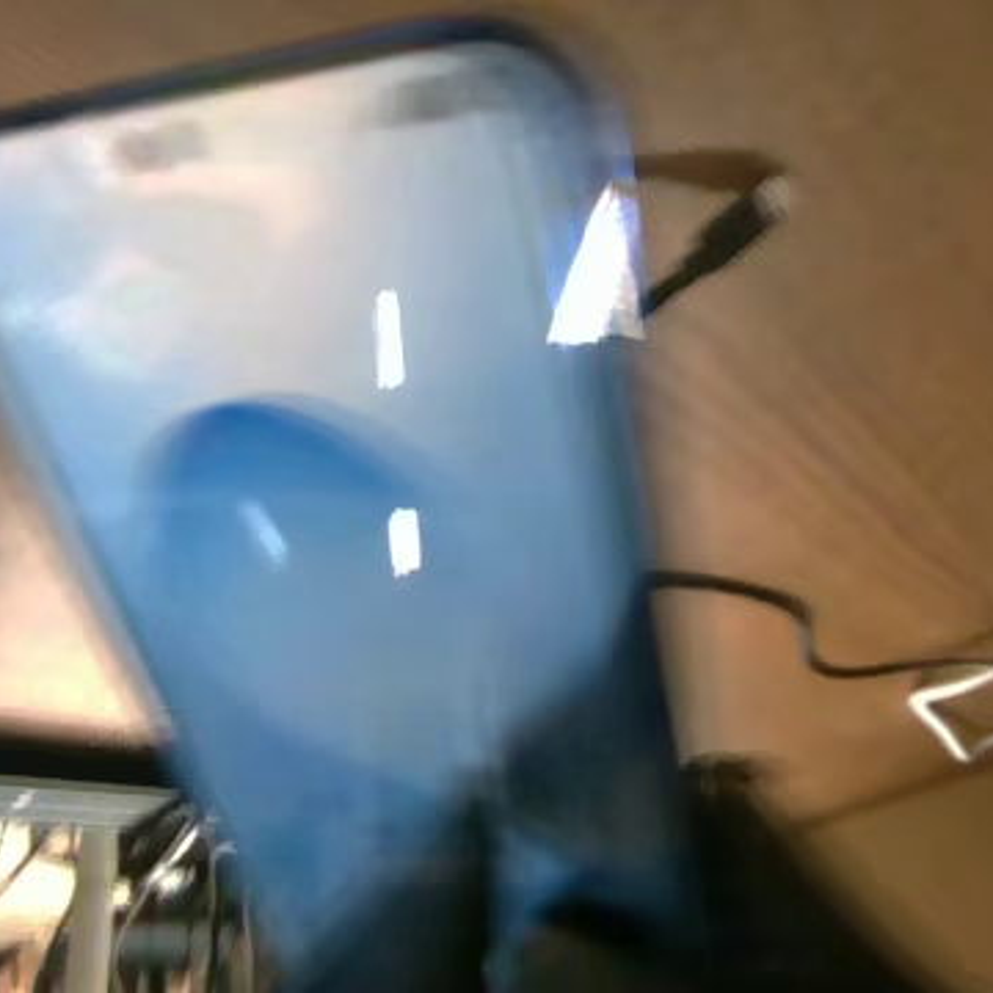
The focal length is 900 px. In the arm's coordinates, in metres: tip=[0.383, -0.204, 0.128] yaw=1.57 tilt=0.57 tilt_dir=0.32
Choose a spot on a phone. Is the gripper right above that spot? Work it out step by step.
Phone: at (277, 257)
Going straight down, the gripper lands at: (467, 78)
Offset right in the image ≈ -0.021 m
Offset up in the image ≈ 0.044 m (measured parallel to the ground, though from here the point appears below the landing spot)
Image right, in the arm's axes = (cos(yaw), sin(yaw)) = (cos(1.57), sin(1.57)) = (0.001, 1.000)
Image up, in the arm's axes = (-sin(yaw), cos(yaw)) = (-1.000, 0.001)
Move = offset right × image right + offset up × image up = -0.021 × (0.001, 1.000) + 0.044 × (-1.000, 0.001) = (-0.044, -0.021) m
Goal = tip + move = (0.383, -0.204) + (-0.044, -0.021) = (0.339, -0.225) m
Length of the move = √((-0.044)² + (-0.021)²) = 0.049 m
Lined up (within 0.02 m)? 0.049 ≥ 0.02, so no
